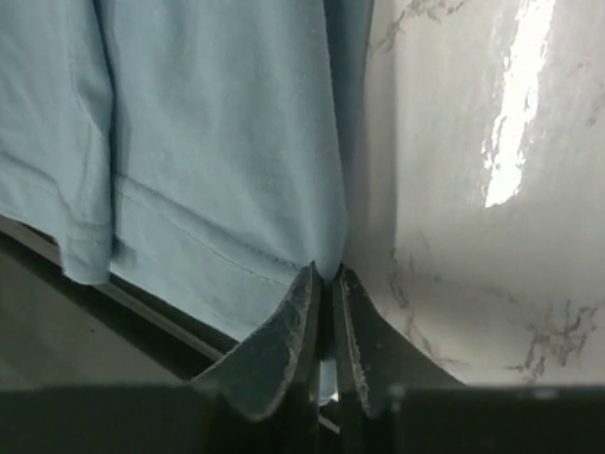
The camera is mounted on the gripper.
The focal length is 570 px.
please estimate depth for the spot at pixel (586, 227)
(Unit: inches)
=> about 4.3 in
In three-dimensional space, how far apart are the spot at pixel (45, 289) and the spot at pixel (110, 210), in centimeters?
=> about 9.1 cm
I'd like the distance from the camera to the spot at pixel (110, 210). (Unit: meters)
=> about 0.207 m
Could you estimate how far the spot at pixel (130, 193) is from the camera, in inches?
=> about 7.9 in
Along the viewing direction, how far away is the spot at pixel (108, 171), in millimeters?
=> about 204 mm
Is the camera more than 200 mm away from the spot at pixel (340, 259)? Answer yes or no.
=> no
